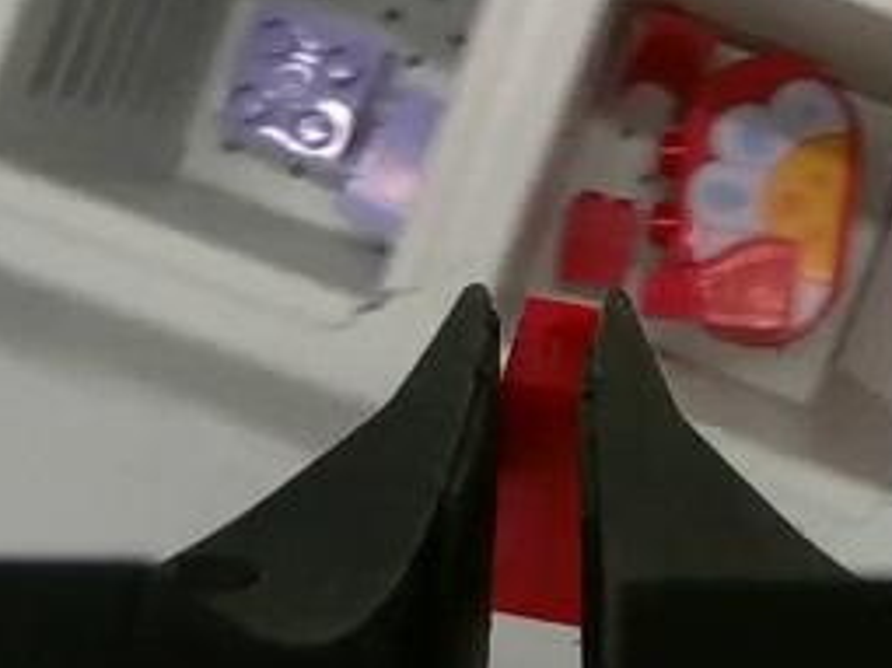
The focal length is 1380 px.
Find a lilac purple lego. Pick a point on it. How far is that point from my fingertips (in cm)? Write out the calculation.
Where the fingertips would meet: at (551, 320), depth ≈ 14.9 cm
Lilac purple lego: at (309, 68), depth ≈ 30.9 cm
Forward = object depth − fingertip depth = 30.9 − 14.9 = 16.0 cm
Right of the fingertips ≈ -6.1 cm
Down from the fingertips ≈ -3.9 cm
Straight-line distance = √(forward² + right² + down²) = √(16.0² + (-6.1)² + (-3.9)²) = 17.6 cm
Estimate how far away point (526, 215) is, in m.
0.23
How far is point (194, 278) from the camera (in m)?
0.22
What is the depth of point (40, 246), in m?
0.23
